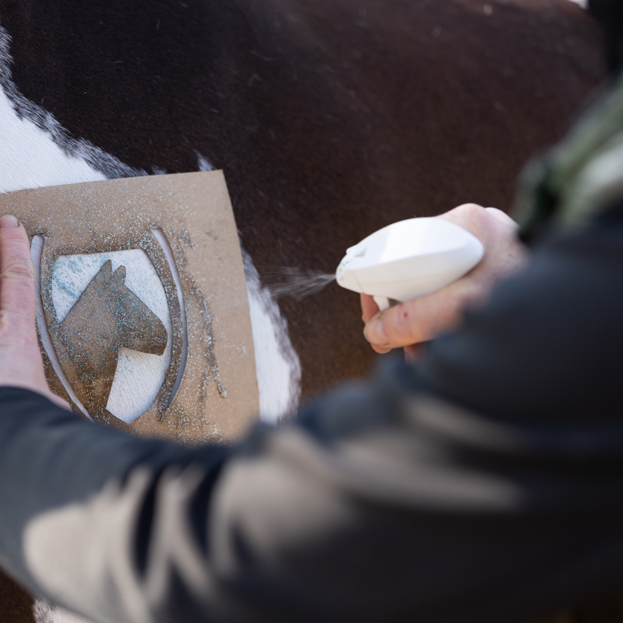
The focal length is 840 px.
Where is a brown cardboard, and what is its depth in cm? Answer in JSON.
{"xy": [200, 275], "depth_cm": 65.0}
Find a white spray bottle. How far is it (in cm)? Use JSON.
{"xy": [409, 260], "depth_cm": 56.0}
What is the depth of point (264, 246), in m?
0.699
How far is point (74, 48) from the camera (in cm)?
65.5
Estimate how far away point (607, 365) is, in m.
0.298
